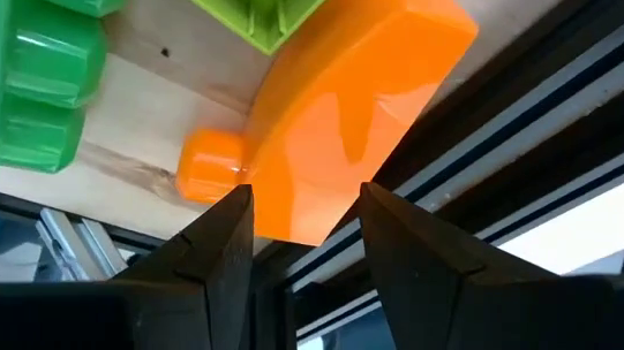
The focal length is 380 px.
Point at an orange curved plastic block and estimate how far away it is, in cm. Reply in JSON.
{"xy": [366, 61], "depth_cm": 9.0}
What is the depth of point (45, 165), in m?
0.119
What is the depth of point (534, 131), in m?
0.122
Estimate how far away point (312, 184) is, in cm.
12.4
